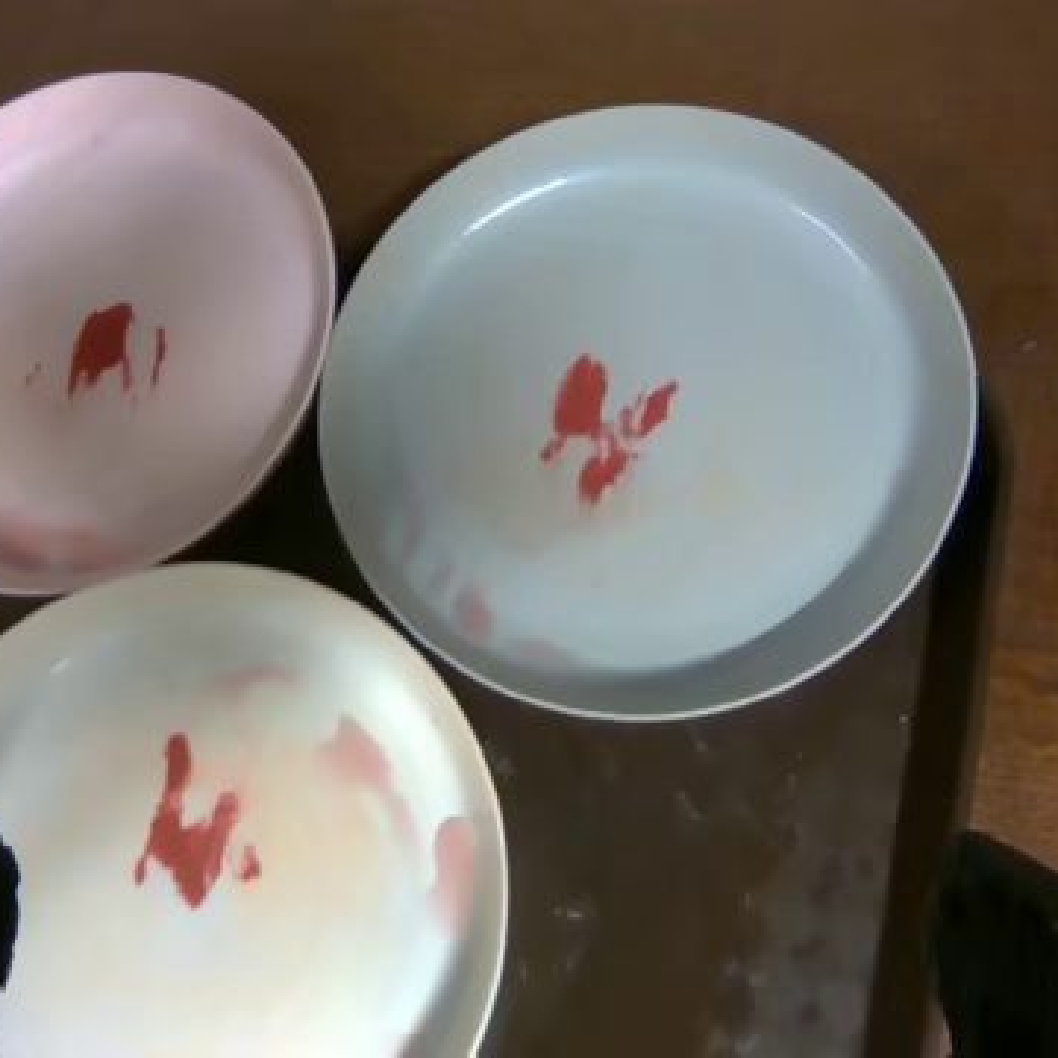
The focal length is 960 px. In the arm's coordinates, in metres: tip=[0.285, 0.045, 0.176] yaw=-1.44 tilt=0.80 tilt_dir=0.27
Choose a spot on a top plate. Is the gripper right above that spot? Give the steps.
Top plate: at (653, 380)
Spot straight below the gripper: (563, 883)
Error right in the image ~ 0.033 m
Error up in the image ~ 0.145 m
Image right, in the arm's axes = (cos(yaw), sin(yaw)) = (cos(-1.44), sin(-1.44)) = (0.130, -0.991)
Image up, in the arm's axes = (-sin(yaw), cos(yaw)) = (0.991, 0.130)
Move = error right * image right + error up * image up = 0.033 * (0.130, -0.991) + 0.145 * (0.991, 0.130) = (0.148, -0.014) m
New position = tip + move = (0.285, 0.045) + (0.148, -0.014) = (0.433, 0.031) m
Distance to move = sqrt(0.148**2 + (-0.014)**2) = 0.149 m
Lined up (within 0.02 m)? 0.149 >= 0.02, so no
